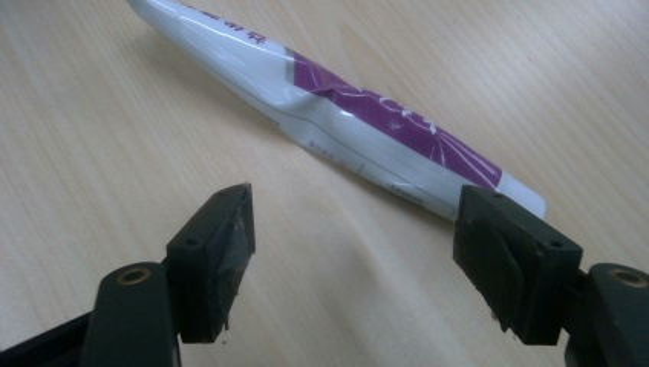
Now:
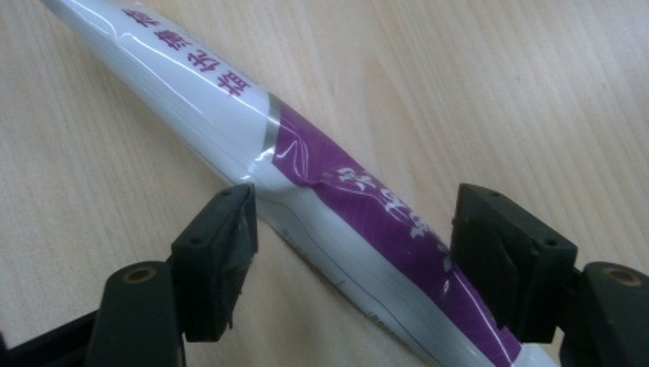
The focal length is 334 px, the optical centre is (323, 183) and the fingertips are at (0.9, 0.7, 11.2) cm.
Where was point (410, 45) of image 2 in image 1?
[369, 11]
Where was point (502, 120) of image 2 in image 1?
[450, 50]
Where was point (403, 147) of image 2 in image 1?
[381, 80]
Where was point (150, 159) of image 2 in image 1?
[202, 114]
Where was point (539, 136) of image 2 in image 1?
[482, 58]
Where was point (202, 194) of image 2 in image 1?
[244, 131]
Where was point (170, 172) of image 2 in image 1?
[218, 120]
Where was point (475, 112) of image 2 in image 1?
[429, 48]
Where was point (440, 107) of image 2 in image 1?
[402, 49]
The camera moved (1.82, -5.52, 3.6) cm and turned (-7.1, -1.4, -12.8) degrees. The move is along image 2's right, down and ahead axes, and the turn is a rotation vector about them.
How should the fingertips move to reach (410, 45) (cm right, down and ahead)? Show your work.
Same point in image 1: (369, 11)
Lens distortion: small
Without the rotation = (369, 11) rotated by (7.1, 1.4, 12.8) degrees = (426, -29)
Shift in y = -29 - 45 = -74 px
Pixels from centre = -29 - 183 = -212 px
Depth = (focal length × move down - pixels from centre × move ahead) / shift = (334 × (-5.52) - (-212) × 3.6) / (-74) = (-1843.68 - (-763.2)) / (-74) = -1080.48 / (-74) = 14.6 cm
Right of the camera = (x - centre x) × depth / focal length = (410 - 323) × 14.6 / 334 = 3.8 cm
Down from the camera = (y - centre y) × depth / focal length = (45 - 183) × 14.6 / 334 = -6.0 cm
From the fingertips = (right, down, depth) - fingertips = (3.8, -6.0, 14.6) - (0.9, 0.7, 11.2) = (2.9, -6.7, 3.4) cm
Between the fingers? no
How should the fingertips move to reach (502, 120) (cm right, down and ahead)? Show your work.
Same point in image 1: (450, 50)
Lens distortion: small
Without the rotation = (450, 50) rotated by (7.1, 1.4, 12.8) degrees = (500, 33)
Shift in y = 33 - 120 = -87 px
Pixels from centre = 33 - 183 = -150 px
Depth = (focal length × move down - pixels from centre × move ahead) / shift = (334 × (-5.52) - (-150) × 3.6) / (-87) = (-1843.68 - (-540)) / (-87) = -1303.68 / (-87) = 15.0 cm
Right of the camera = (x - centre x) × depth / focal length = (502 - 323) × 15.0 / 334 = 8.0 cm
Down from the camera = (y - centre y) × depth / focal length = (120 - 183) × 15.0 / 334 = -2.8 cm
From the fingertips = (right, down, depth) - fingertips = (8.0, -2.8, 15.0) - (0.9, 0.7, 11.2) = (7.1, -3.5, 3.8) cm
Between the fingers? no
